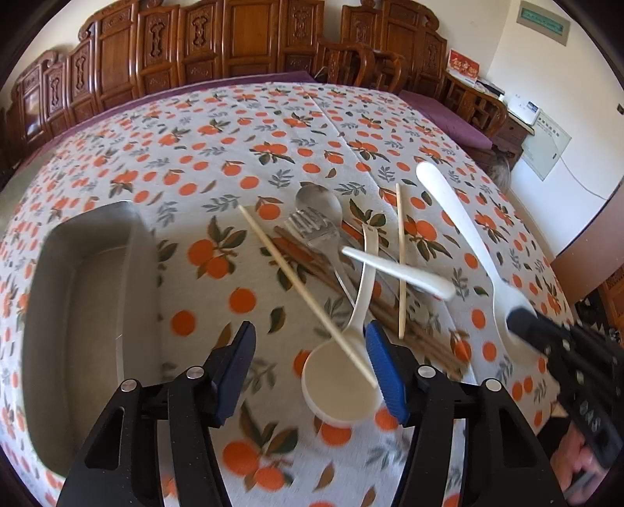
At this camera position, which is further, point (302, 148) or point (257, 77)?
point (257, 77)

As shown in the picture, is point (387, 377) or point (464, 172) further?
point (464, 172)

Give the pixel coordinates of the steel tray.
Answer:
(90, 312)

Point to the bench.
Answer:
[251, 45]

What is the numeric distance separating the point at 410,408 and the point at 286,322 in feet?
0.39

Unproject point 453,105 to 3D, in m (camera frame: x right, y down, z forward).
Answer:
(0.853, -0.957, 1.011)

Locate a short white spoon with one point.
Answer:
(397,273)

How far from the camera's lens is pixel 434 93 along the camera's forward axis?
3.539 feet

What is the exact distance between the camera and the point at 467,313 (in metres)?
0.19

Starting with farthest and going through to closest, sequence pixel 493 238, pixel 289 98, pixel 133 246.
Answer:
1. pixel 289 98
2. pixel 493 238
3. pixel 133 246

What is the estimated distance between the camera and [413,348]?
0.17m

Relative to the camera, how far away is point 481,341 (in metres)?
0.18

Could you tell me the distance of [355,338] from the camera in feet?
0.53

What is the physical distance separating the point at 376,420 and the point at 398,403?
93 millimetres

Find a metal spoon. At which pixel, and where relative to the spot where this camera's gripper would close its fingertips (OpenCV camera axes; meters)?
[318,201], offset (0.006, -0.095, 0.090)

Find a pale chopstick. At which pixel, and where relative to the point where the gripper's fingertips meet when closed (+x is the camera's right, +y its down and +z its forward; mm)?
(307, 296), offset (-3, -11, 52)

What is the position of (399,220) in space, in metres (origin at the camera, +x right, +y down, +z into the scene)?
(0.094, -0.047, 0.241)

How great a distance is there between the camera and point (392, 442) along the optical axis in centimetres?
12.8

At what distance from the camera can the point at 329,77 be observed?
782 mm

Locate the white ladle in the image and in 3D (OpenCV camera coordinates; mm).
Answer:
[343, 384], at (20, 73, 134)

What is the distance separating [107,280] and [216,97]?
0.46 metres

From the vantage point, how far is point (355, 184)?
267mm

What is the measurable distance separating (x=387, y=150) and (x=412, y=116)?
0.27 meters
